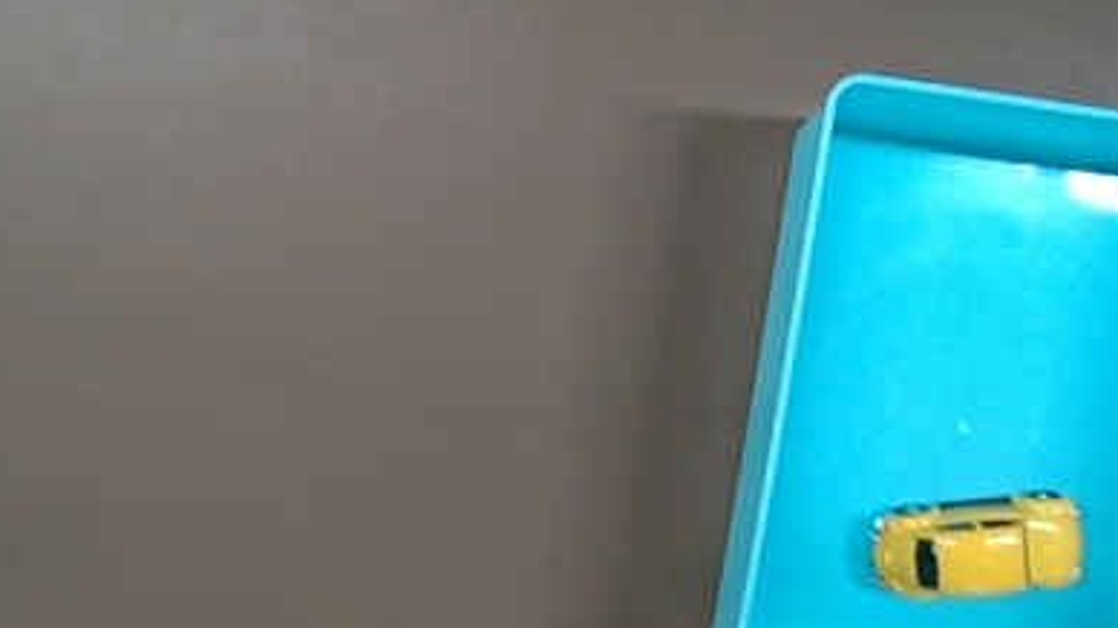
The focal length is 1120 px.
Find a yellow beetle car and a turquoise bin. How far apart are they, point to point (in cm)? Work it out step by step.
Yellow beetle car: at (989, 545), depth ~ 56.0 cm
Turquoise bin: at (1084, 301), depth ~ 57.7 cm
Gap across the image ~ 13.7 cm
Depth gap = 57.7 - 56.0 = 1.7 cm
Total distance = sqrt(gap across the image**2 + depth gap**2) = sqrt(13.7**2 + 1.7**2) = 13.8 cm
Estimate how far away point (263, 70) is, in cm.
58.7
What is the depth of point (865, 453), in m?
0.590
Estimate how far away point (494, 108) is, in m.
0.584
